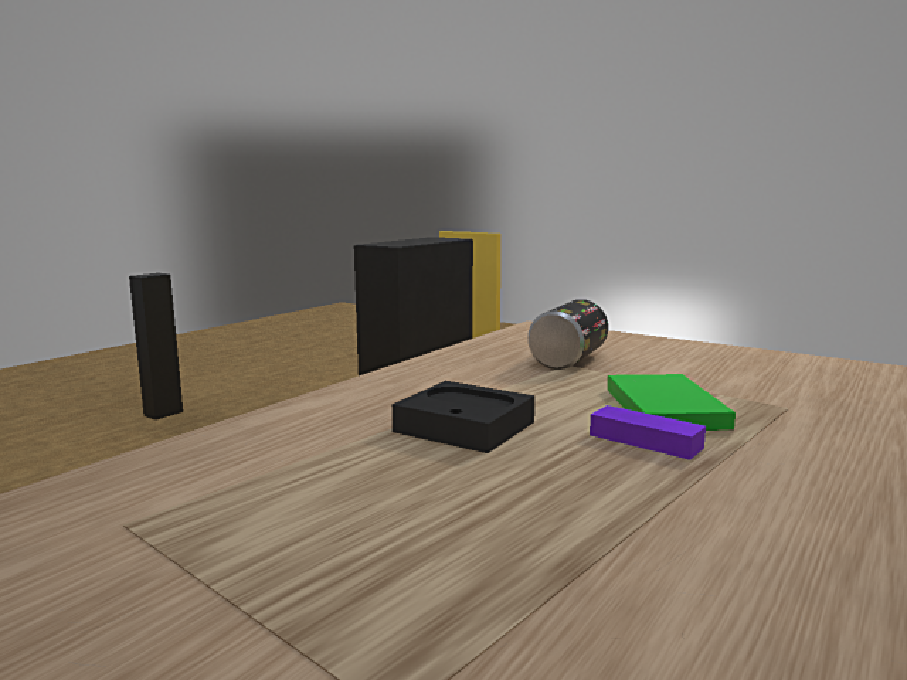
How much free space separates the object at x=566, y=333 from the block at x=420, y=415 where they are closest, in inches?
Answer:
7.3
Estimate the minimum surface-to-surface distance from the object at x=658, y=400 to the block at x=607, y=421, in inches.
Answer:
0.3
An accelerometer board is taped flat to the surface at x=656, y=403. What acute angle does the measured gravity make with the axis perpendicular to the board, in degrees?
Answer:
0
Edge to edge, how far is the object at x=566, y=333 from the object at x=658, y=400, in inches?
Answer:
2.9
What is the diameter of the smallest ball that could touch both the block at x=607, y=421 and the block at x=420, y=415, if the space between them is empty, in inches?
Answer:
2.3
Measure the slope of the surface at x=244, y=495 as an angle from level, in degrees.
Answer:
0
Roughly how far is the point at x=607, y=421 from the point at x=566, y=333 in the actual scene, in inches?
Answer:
9.2
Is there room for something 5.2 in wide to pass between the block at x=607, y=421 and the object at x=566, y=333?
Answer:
yes
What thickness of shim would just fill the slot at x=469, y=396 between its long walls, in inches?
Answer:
1.8
